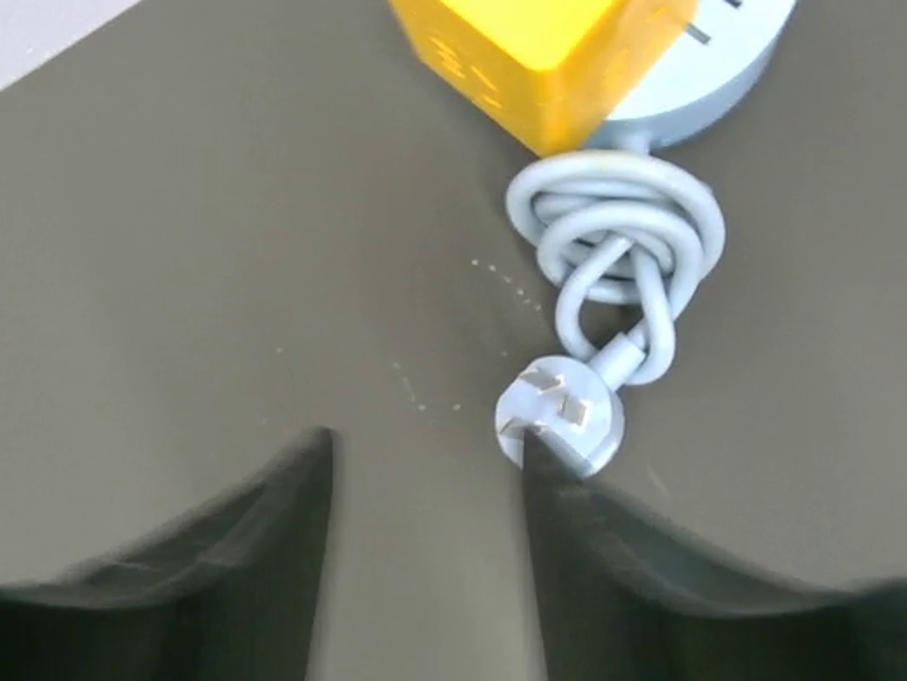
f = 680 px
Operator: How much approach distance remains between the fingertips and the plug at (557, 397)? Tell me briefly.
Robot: 36 millimetres from the fingertips.
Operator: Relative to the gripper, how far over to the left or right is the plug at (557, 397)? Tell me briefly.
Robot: Just about 37 millimetres to the right.
